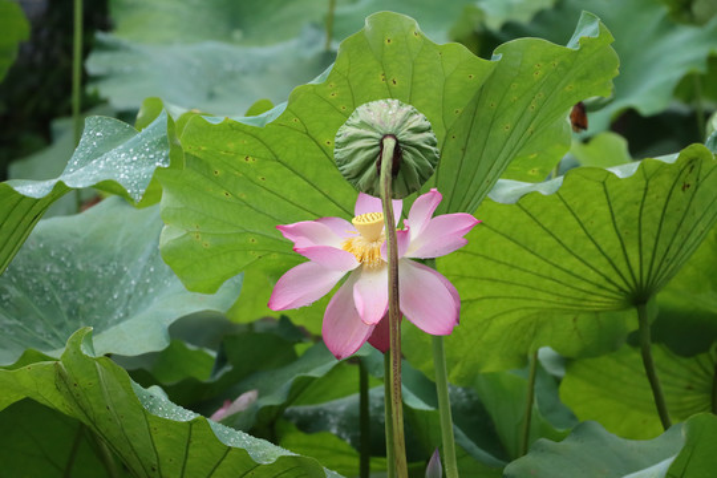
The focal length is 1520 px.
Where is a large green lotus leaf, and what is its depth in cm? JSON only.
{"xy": [312, 117], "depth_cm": 165.1}
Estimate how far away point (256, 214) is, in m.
1.70
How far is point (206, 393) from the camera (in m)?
2.05
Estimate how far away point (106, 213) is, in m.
2.19
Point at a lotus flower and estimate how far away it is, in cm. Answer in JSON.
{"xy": [372, 271], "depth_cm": 142.4}
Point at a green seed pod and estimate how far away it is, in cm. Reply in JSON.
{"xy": [371, 144], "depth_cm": 135.1}
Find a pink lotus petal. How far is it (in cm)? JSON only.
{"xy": [344, 323], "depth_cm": 140.0}
